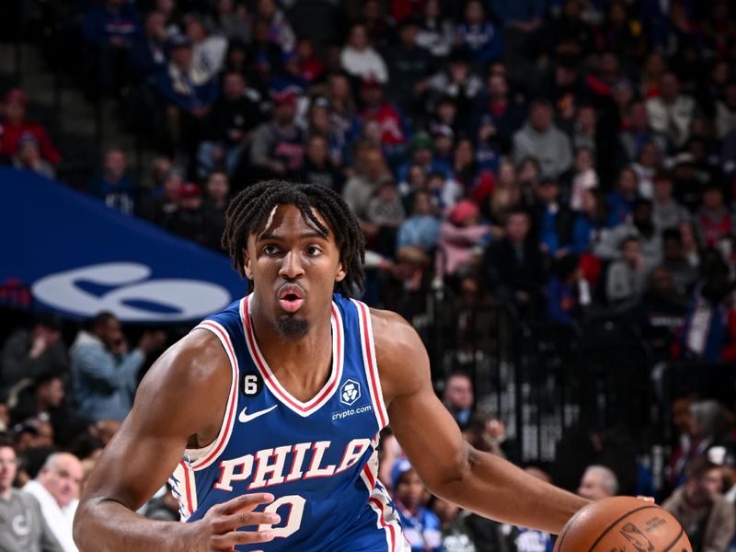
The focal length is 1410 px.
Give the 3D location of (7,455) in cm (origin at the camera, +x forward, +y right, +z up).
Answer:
(733, -187, -93)

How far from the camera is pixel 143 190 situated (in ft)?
38.1

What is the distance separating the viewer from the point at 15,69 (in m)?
13.3

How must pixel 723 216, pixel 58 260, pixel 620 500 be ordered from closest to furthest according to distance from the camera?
pixel 620 500 < pixel 58 260 < pixel 723 216

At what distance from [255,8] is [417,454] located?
1119 cm

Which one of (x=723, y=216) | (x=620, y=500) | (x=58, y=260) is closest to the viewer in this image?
(x=620, y=500)

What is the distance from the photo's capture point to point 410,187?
41.9ft

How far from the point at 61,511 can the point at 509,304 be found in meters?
4.27

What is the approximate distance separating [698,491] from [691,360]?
7.39ft

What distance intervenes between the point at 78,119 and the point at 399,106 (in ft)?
11.2

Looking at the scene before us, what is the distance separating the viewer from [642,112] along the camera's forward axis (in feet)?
48.0

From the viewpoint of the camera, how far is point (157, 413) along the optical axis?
3670 mm

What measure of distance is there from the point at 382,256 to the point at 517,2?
5.62 metres

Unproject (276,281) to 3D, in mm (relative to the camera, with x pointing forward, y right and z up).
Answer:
(3846, -249, -14)

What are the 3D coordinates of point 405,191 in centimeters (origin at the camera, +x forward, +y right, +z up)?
(1269, 33, 76)

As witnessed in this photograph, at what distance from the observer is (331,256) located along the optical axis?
3969 mm

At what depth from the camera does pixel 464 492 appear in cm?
433

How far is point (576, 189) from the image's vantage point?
1340 cm

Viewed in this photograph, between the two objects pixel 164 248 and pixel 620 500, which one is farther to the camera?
pixel 164 248

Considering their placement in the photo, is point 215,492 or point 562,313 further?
point 562,313

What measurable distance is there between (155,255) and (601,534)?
274 inches

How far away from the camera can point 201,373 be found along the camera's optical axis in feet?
12.4

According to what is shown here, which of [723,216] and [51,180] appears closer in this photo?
[51,180]
